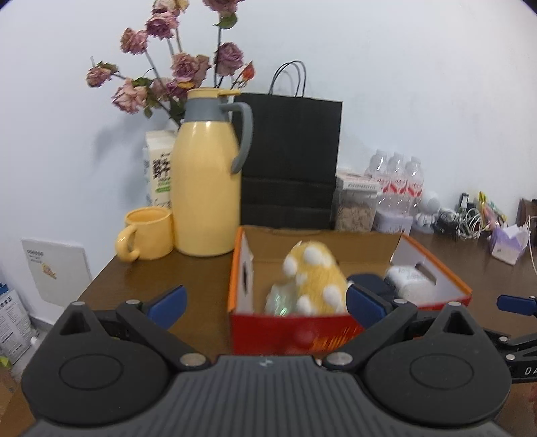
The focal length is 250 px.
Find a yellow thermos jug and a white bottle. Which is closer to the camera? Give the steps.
Yellow thermos jug: at (207, 158), depth ≈ 41.4 cm
White bottle: at (415, 173), depth ≈ 65.9 cm
Depths: 41.4 < 65.9
Answer: yellow thermos jug
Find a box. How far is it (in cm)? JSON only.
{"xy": [261, 249], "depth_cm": 45.8}
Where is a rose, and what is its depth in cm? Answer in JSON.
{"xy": [228, 58], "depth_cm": 40.6}
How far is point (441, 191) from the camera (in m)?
0.717
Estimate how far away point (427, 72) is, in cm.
57.1
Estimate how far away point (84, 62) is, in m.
0.521
